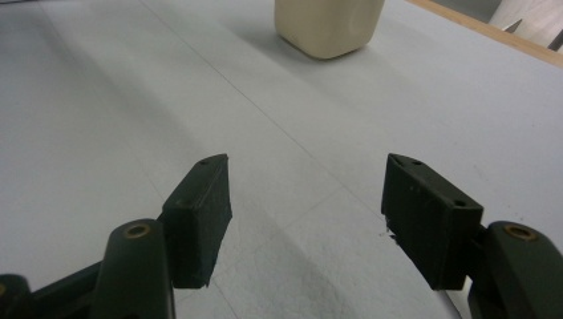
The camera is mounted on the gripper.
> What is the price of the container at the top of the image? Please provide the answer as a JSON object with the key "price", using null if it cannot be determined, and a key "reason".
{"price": null, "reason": "The price cannot be determined from the photo."}
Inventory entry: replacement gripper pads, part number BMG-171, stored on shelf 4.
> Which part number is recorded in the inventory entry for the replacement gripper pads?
The recorded part number is BMG-171.
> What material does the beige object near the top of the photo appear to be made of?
Seemingly smooth plastic
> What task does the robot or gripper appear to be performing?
Possibly approaching an object on a table
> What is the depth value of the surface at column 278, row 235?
15.3 cm
